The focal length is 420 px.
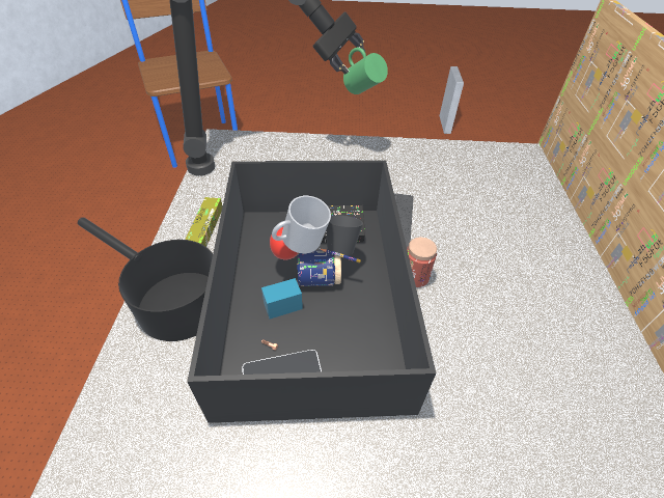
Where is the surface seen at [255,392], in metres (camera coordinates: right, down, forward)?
(-0.128, 0.241, 0.698)

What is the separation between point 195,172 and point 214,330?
0.65 meters

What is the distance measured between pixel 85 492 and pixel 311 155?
1.06 meters

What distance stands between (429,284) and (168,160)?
1.97 meters

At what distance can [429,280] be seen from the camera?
1.02m

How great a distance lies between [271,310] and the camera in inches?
36.22

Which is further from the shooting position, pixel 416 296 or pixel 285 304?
pixel 285 304

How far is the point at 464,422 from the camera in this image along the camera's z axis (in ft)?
2.61

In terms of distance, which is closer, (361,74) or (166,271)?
(166,271)

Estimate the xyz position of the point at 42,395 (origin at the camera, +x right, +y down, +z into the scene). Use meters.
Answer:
(-1.025, 0.519, 1.471)

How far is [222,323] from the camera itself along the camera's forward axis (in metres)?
0.88

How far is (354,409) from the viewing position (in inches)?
30.22

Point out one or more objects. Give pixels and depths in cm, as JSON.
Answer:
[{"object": "jar", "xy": [319, 269], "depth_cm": 95.1}, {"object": "box", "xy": [205, 221], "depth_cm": 110.7}, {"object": "block", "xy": [282, 298], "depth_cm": 90.8}, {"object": "pot", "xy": [162, 283], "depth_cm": 100.1}]

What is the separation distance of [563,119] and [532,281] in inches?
24.13

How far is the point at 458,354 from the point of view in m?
0.90

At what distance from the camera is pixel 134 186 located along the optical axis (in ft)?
7.51

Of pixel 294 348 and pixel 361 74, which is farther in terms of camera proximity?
pixel 361 74

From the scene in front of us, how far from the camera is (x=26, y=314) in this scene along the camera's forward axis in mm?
1701
